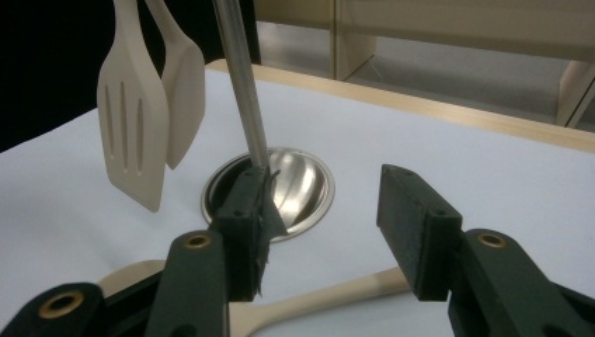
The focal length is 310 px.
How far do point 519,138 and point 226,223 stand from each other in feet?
1.408

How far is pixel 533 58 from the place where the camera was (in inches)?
80.21

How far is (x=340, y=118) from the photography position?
44.1cm

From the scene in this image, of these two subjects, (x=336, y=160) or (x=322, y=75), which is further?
(x=322, y=75)

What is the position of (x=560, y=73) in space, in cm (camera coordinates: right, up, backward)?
(162.4, 58.3, -186.6)

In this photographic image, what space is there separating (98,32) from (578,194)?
3.382ft

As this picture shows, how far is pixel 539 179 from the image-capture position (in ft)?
1.059

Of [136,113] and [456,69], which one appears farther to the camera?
[456,69]

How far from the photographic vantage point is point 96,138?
1.471 feet

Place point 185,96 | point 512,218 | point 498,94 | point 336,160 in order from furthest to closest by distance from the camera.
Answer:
point 498,94 > point 336,160 > point 512,218 > point 185,96

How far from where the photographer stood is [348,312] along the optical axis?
9.29 inches

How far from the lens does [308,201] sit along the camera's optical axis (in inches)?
12.57

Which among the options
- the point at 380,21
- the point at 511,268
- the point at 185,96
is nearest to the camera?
the point at 511,268

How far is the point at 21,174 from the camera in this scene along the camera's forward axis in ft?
1.295

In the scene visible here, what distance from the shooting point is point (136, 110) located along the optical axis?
0.167 m

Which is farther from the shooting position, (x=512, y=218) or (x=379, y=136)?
(x=379, y=136)

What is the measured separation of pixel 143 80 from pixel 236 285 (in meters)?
0.133

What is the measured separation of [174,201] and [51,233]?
12.8cm

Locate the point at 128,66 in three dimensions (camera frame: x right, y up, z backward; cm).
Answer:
(-9.1, 5.5, -16.4)

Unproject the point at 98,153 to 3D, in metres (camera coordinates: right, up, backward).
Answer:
(-0.273, 0.020, -0.418)

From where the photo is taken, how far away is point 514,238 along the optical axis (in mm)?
273

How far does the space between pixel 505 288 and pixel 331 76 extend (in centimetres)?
189.7

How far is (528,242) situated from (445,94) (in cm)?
174.1
